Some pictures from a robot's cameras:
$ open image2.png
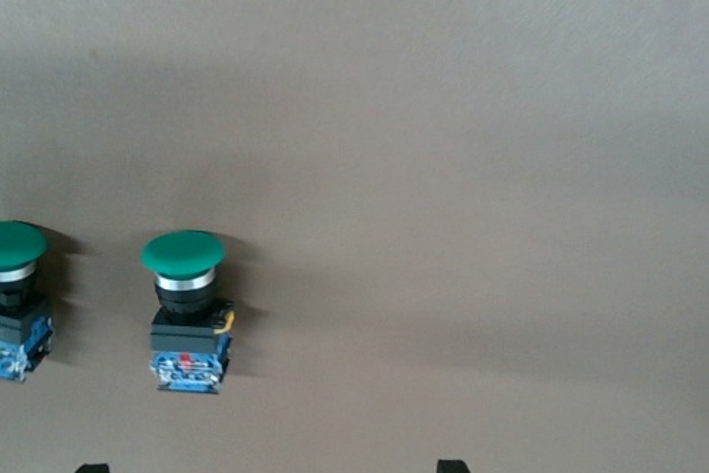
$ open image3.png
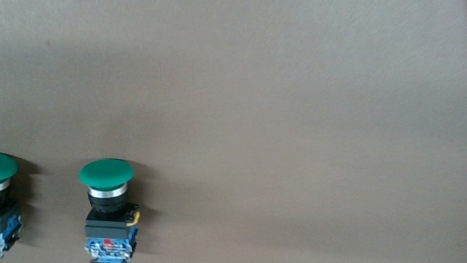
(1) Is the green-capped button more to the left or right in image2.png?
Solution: Left.
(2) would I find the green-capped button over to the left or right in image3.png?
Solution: Left.
